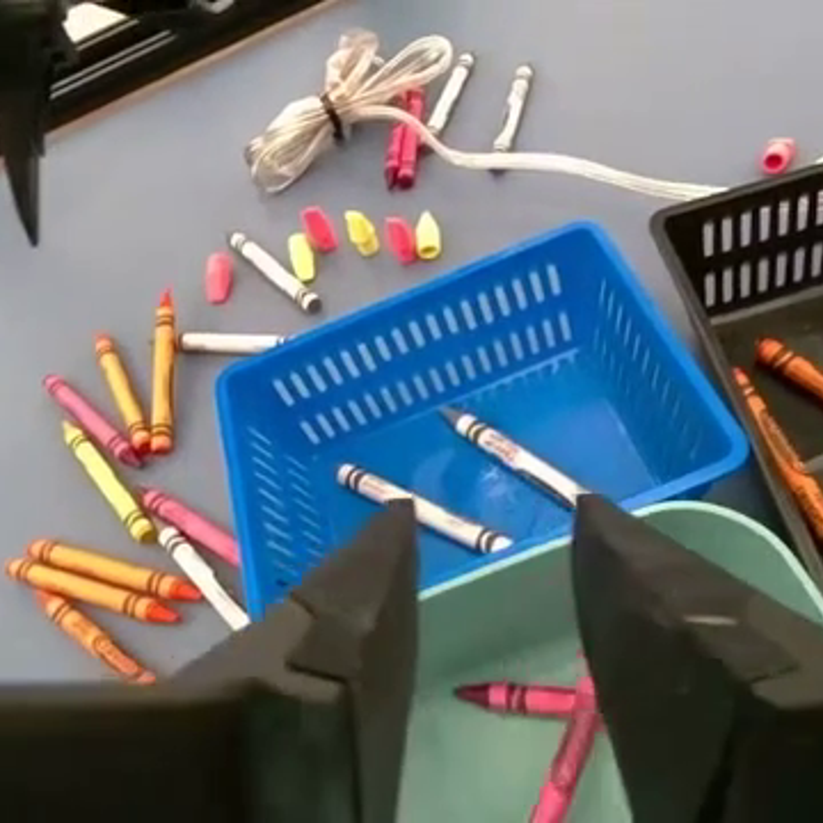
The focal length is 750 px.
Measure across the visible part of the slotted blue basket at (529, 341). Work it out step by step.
Physical size ≈ 15.1 cm
Edges: (231, 496), (680, 345)
Size in the image = √((680 - 231)² + (496 - 345)²) = 474 px
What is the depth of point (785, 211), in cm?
26.9
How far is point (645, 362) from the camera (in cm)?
25.1
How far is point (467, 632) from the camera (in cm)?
22.2
